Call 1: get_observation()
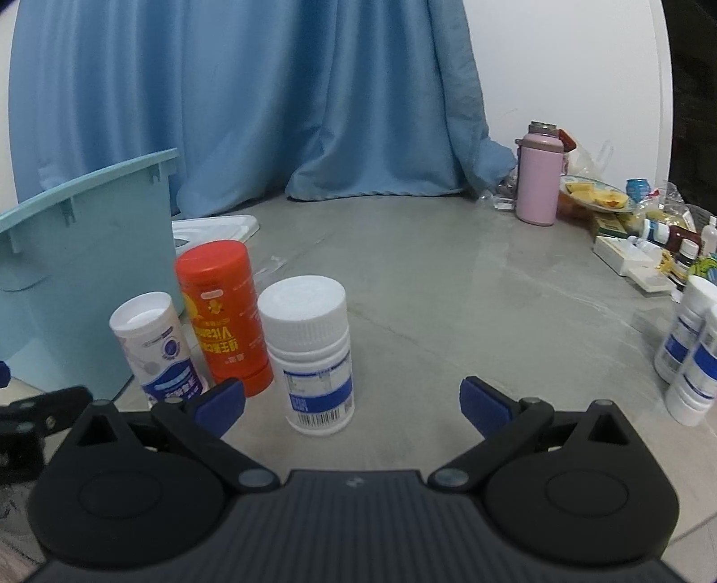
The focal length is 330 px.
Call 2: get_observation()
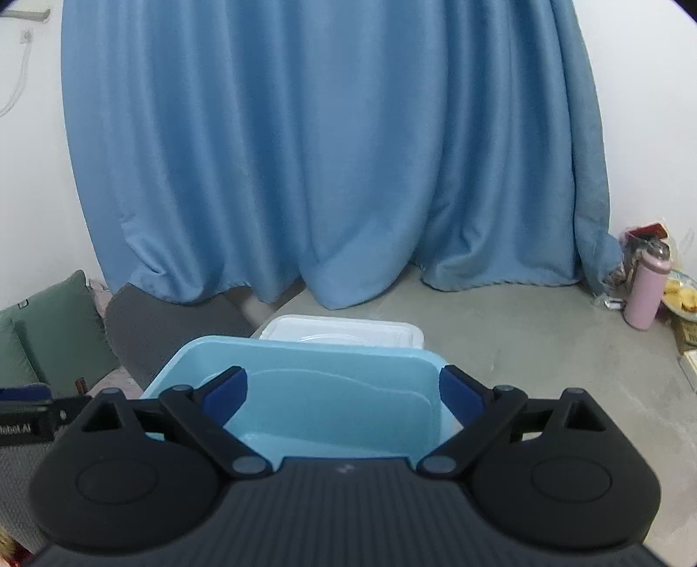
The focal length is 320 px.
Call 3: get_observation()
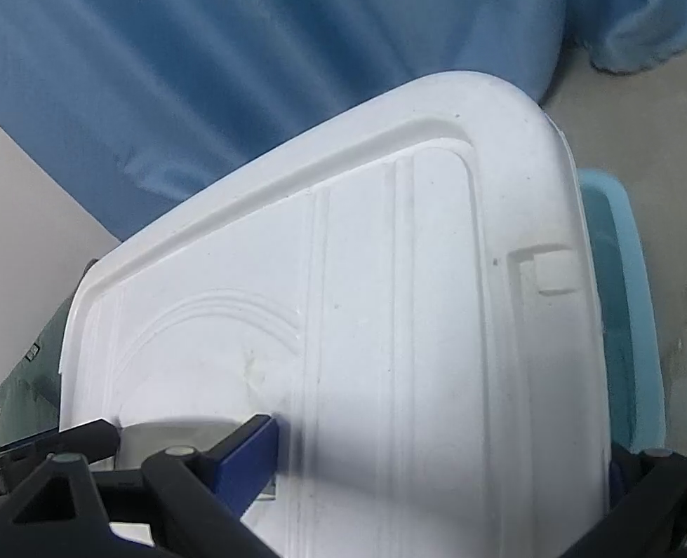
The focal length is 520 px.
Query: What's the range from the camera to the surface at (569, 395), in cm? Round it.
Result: 10
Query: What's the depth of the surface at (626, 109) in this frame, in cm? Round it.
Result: 57
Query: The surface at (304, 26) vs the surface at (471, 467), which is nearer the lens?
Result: surface at (471, 467)
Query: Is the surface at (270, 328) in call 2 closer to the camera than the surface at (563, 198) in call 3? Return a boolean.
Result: False
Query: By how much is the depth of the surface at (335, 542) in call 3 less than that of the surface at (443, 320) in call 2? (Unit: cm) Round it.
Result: 53
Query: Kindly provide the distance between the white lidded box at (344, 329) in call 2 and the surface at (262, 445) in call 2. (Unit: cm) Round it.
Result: 29
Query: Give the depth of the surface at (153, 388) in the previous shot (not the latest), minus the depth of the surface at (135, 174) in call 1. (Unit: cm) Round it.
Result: 8
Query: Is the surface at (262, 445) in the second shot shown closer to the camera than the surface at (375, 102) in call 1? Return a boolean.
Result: True
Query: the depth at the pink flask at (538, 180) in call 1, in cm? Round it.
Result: 51
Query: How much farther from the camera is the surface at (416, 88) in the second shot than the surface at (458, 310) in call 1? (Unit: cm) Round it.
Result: 20
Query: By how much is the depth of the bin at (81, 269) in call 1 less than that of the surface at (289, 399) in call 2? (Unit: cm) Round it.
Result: 21
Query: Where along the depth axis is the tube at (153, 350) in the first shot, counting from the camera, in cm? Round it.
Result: 17
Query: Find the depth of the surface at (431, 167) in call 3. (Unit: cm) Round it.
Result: 14
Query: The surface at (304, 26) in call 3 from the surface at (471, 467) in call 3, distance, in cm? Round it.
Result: 79
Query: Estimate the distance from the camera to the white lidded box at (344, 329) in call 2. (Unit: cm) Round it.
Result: 64
